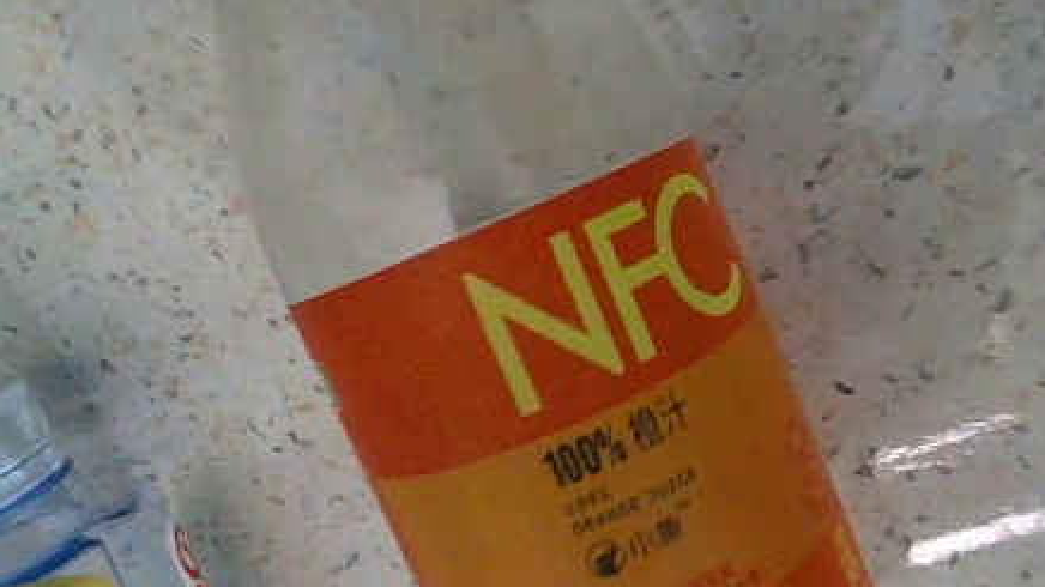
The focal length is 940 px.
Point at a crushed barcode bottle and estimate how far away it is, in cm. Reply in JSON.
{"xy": [521, 298], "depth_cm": 10.3}
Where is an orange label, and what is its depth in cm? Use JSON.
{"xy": [576, 420], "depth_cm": 10.3}
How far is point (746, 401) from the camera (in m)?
0.110
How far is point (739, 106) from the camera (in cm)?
14.5
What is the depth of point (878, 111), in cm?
14.2
